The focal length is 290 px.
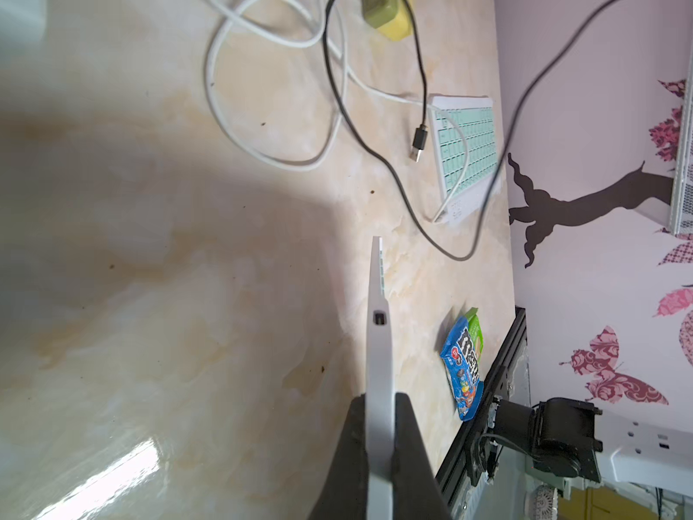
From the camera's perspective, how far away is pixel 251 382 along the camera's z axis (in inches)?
6.81

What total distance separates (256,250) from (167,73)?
87 millimetres

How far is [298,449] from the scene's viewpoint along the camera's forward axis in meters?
0.198

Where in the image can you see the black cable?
(418, 144)

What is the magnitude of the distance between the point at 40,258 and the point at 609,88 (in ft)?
2.492

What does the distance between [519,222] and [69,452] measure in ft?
2.463

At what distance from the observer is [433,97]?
32.0cm

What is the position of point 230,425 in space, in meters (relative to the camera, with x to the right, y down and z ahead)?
(-0.061, 0.082, 0.165)

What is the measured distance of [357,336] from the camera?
0.238 metres

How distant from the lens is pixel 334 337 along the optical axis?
0.219 m

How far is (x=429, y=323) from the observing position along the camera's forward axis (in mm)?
329

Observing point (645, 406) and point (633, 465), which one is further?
point (645, 406)

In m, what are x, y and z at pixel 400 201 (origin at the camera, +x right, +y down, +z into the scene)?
(0.054, -0.055, 0.281)

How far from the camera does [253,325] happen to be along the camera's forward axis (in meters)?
0.172

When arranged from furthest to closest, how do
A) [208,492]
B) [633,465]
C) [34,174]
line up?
[633,465] → [208,492] → [34,174]

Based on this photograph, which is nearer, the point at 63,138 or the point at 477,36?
the point at 63,138

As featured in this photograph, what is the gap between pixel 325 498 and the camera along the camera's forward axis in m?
0.061

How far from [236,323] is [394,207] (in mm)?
172
